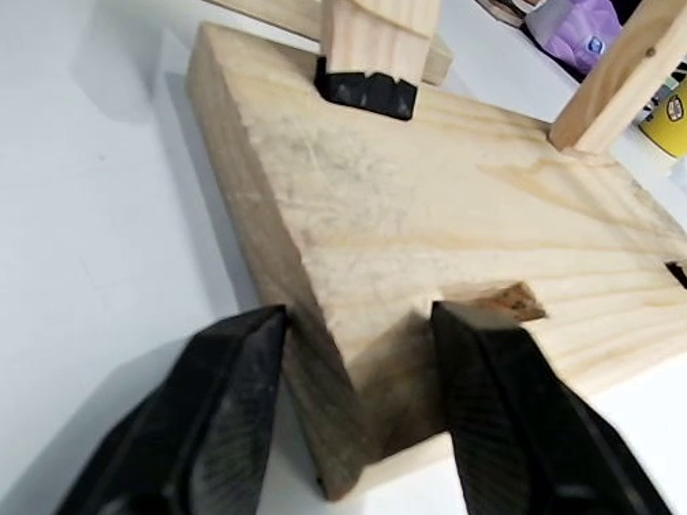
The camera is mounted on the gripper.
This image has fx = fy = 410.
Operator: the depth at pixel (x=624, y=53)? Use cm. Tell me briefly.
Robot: Estimated at 22cm.
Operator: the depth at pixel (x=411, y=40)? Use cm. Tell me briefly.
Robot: Estimated at 16cm.
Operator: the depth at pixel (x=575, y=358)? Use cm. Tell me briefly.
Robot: Estimated at 12cm.
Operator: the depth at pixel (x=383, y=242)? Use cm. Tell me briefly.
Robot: Estimated at 11cm.
